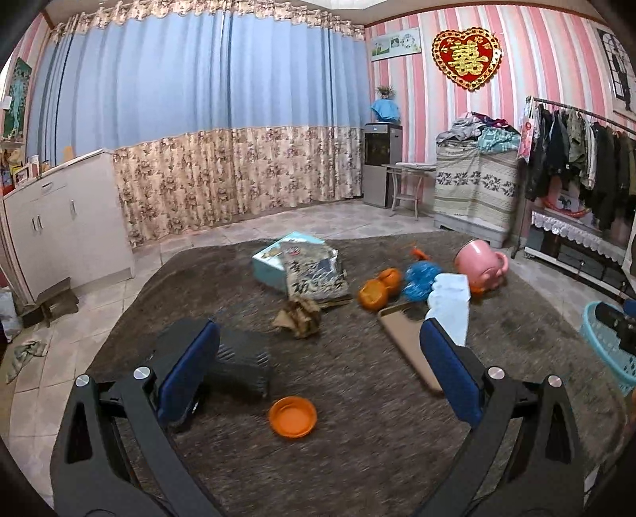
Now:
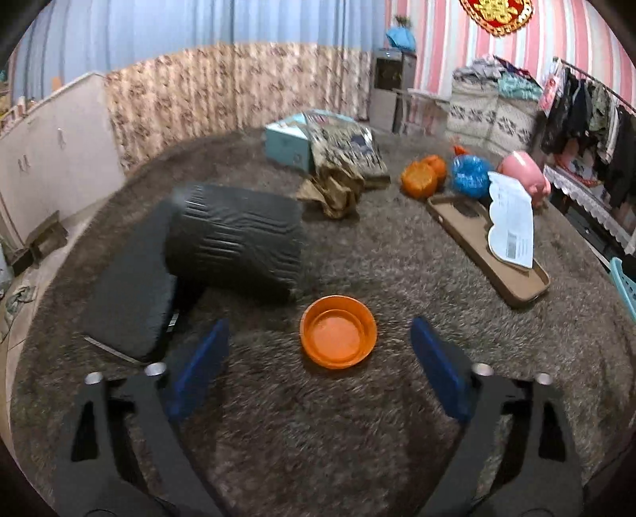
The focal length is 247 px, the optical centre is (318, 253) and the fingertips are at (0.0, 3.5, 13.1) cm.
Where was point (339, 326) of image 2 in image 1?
[294, 414]
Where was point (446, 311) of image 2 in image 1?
[371, 404]
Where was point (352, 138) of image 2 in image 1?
[319, 264]
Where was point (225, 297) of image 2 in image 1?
[225, 394]
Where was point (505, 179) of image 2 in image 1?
[452, 280]
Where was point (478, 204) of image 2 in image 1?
[425, 307]
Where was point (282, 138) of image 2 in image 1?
[264, 267]
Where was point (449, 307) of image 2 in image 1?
[374, 400]
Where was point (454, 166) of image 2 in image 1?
[407, 274]
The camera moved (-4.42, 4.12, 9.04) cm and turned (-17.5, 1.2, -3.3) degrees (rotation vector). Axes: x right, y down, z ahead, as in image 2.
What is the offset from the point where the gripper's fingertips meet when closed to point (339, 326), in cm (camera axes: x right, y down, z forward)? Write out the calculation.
Same point in image 1: (294, 414)
Lens distortion: too large to triangulate
Depth by eye ≈ 13.3 cm
Right of the camera ≈ 1.2 cm
Down from the camera ≈ 4.1 cm
Offset = (right, down, depth) - fingertips = (1.2, 4.1, 13.3) - (0.0, 3.5, 13.1) = (1.2, 0.6, 0.2) cm
Between the fingers? yes
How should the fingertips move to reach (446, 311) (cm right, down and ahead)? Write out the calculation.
Same point in image 1: (371, 404)
Lens distortion: too large to triangulate
Depth by eye ≈ 14.3 cm
Right of the camera ≈ 8.4 cm
Down from the camera ≈ 3.8 cm
Offset = (right, down, depth) - fingertips = (8.4, 3.8, 14.3) - (0.0, 3.5, 13.1) = (8.4, 0.3, 1.2) cm
Between the fingers? no
